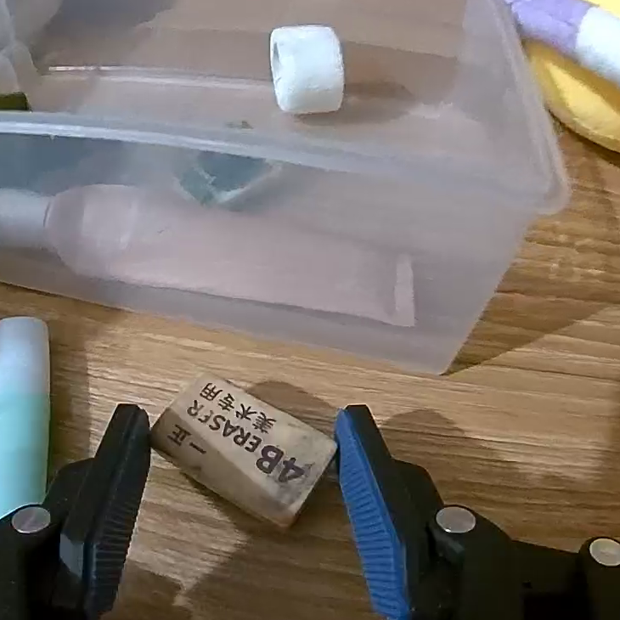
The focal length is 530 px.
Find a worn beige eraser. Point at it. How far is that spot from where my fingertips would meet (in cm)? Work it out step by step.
Where the fingertips would meet: at (242, 436), depth ≈ 12.9 cm
Worn beige eraser: at (248, 450), depth ≈ 11.5 cm
Ahead = object depth − fingertip depth = 11.5 − 12.9 = -1.4 cm
Right of the fingertips ≈ 0.1 cm
Down from the fingertips ≈ -0.1 cm
Distance = √(ahead² + right² + down²) = √((-1.4)² + 0.1² + (-0.1)²) = 1.4 cm
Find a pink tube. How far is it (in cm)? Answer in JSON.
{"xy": [205, 253], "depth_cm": 13.0}
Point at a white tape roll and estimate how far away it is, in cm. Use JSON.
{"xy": [307, 66], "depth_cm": 19.7}
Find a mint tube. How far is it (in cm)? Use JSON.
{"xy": [6, 425], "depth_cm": 12.8}
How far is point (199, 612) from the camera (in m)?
0.11
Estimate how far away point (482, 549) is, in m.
0.07
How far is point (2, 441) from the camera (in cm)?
12.6
